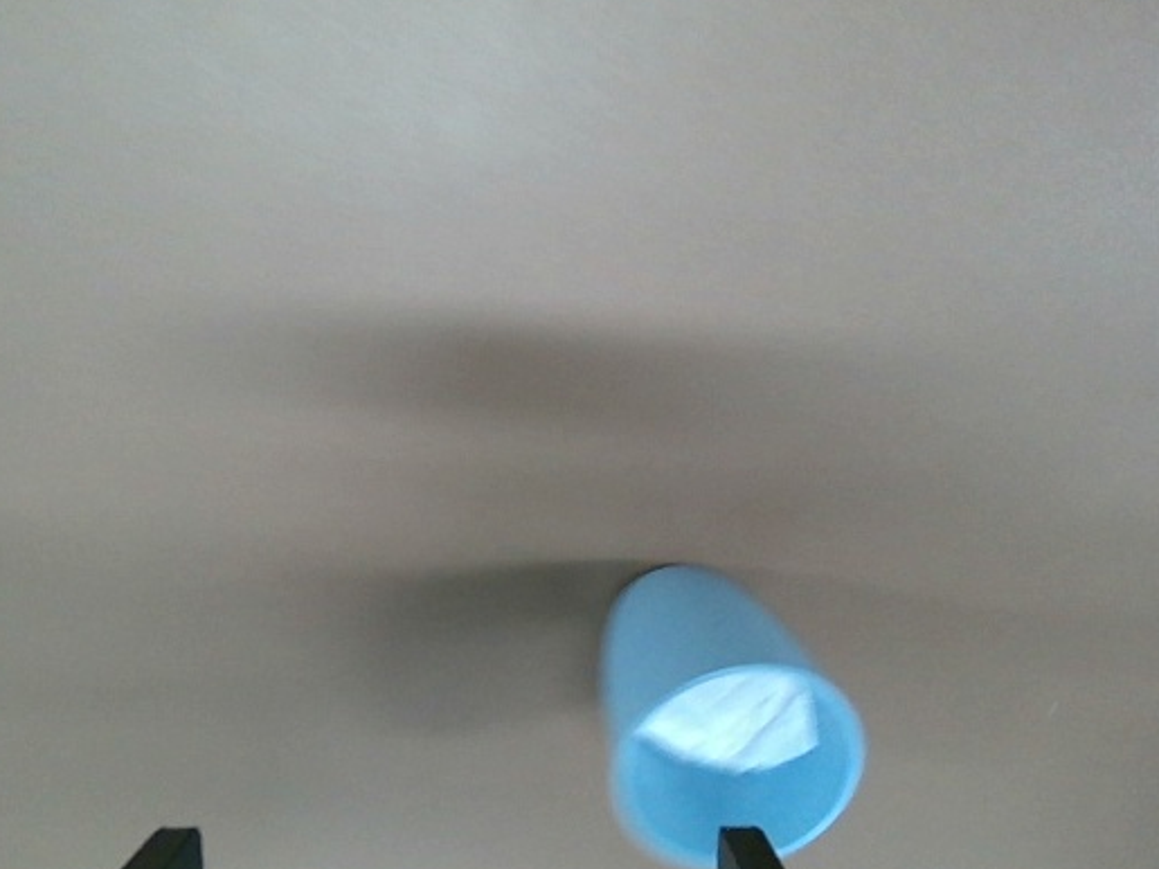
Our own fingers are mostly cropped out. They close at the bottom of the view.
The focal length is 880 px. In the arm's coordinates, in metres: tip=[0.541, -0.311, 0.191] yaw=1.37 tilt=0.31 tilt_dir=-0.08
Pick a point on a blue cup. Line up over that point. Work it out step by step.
Blue cup: pixel (728, 730)
Spot straight below the gripper: (470, 483)
Offset right in the image ≈ 0.094 m
Offset up in the image ≈ -0.081 m
Image right, in the arm's axes = (cos(yaw), sin(yaw)) = (cos(1.37), sin(1.37)) = (0.199, 0.980)
Image up, in the arm's axes = (-sin(yaw), cos(yaw)) = (-0.980, 0.199)
Move = offset right * image right + offset up * image up = 0.094 * (0.199, 0.980) + (-0.081) * (-0.980, 0.199) = (0.098, 0.076) m
New position = tip + move = (0.541, -0.311) + (0.098, 0.076) = (0.639, -0.235) m
Distance to move = sqrt(0.098^2 + 0.076^2) = 0.124 m
Lined up before the move (within 0.02 m)? 0.124 >= 0.02, so no
